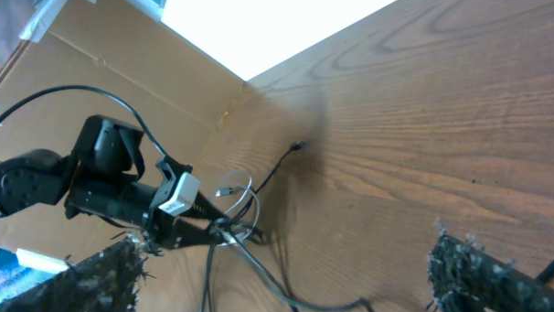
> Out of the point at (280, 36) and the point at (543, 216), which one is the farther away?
point at (280, 36)
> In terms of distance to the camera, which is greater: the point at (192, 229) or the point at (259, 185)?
point at (259, 185)
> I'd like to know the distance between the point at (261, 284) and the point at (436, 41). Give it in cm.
38.9
